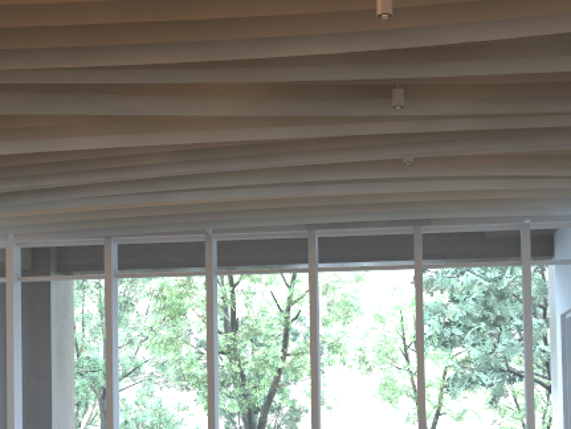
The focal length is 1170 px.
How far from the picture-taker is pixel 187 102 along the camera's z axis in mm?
8870

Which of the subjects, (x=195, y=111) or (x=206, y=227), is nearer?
(x=195, y=111)

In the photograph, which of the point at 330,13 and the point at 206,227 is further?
the point at 206,227

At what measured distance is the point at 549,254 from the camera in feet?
49.9

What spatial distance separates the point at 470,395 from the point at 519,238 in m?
2.13

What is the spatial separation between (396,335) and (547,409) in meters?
2.16

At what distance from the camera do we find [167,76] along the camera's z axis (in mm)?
8127

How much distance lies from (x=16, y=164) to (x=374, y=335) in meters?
5.69

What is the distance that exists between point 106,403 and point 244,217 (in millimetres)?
3155

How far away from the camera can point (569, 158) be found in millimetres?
11767

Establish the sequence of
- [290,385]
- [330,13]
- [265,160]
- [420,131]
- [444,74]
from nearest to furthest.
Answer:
[330,13]
[444,74]
[420,131]
[265,160]
[290,385]

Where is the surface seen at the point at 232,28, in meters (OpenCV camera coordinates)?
(-0.33, -1.14, 7.46)

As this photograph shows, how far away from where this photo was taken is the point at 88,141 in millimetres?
10201

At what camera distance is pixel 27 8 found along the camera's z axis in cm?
742

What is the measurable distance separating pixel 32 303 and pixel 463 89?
8783mm

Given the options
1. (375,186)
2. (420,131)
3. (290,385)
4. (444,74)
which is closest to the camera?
(444,74)

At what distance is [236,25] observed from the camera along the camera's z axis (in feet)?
24.5

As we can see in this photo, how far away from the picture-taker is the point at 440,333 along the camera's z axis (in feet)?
50.1

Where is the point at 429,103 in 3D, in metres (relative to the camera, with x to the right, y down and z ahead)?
(1.10, -0.83, 9.08)

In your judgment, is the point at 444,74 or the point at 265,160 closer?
the point at 444,74

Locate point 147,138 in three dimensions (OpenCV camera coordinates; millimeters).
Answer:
(-1169, -637, 10101)

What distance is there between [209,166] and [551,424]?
6.37m

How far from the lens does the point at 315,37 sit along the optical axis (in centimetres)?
754
